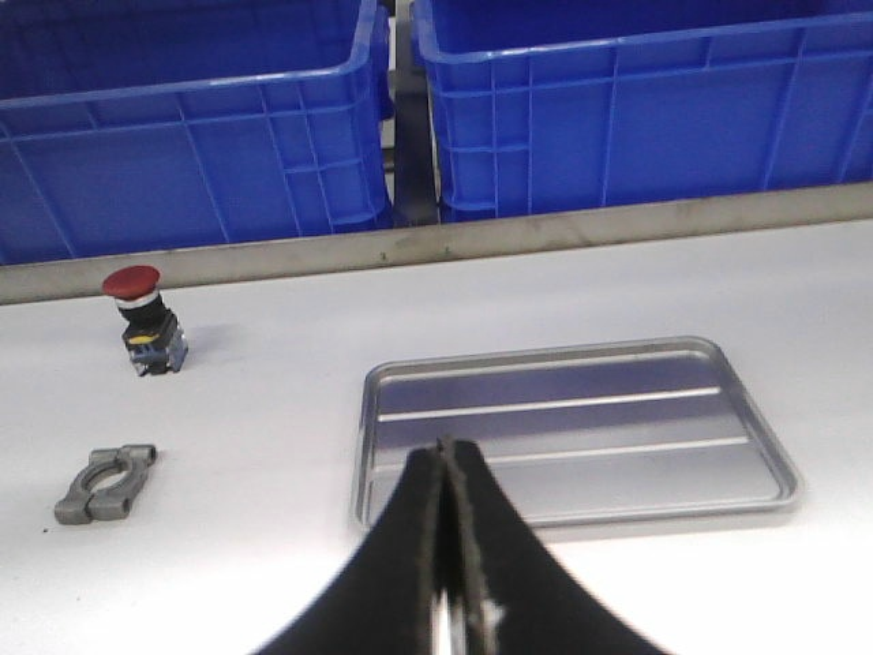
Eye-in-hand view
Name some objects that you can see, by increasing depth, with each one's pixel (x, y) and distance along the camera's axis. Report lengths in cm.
- gray metal bracket: [82, 504]; 38.3 cm
- gray metal tray: [622, 431]; 39.9 cm
- black cylinder with red cap: [154, 341]; 48.1 cm
- blue plastic bin: [126, 124]; 52.6 cm
- blue plastic bin: [539, 105]; 52.9 cm

